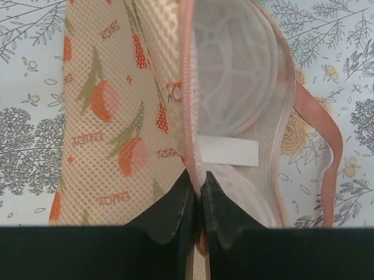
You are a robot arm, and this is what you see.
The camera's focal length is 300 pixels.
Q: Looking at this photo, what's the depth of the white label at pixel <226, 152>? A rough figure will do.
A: 25 cm
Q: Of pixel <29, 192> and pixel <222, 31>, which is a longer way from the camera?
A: pixel <222, 31>
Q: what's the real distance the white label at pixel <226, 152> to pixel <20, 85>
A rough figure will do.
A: 17 cm
